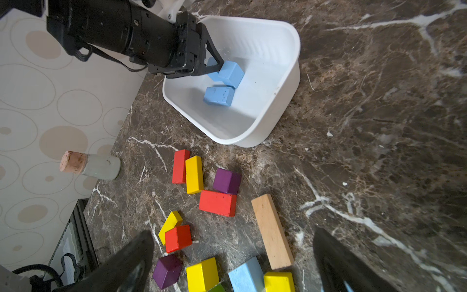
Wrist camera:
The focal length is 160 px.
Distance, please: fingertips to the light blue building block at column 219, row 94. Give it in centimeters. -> 24.8
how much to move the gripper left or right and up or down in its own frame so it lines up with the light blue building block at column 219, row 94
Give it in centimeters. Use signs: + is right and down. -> [-2.6, -3.0]
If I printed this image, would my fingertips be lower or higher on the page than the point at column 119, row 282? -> higher
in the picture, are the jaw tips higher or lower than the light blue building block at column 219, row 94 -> lower
